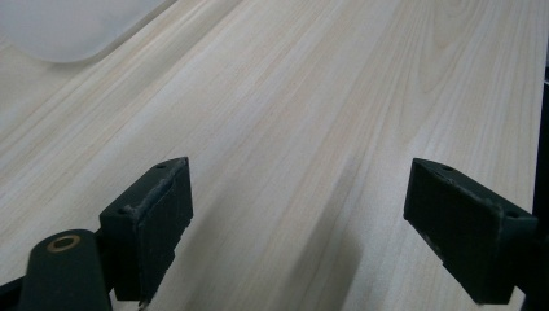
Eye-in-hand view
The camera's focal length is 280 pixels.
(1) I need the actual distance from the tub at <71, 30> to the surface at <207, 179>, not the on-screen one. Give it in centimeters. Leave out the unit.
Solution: 10.6
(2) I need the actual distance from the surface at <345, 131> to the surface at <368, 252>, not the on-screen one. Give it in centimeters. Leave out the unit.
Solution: 5.9
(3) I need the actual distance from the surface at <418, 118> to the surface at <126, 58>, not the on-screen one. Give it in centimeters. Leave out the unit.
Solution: 16.0
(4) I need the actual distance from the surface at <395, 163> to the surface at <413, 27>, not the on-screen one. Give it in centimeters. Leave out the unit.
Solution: 10.6
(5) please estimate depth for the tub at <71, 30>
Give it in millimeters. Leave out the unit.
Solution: 142
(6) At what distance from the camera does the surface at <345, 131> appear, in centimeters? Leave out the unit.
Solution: 14.5
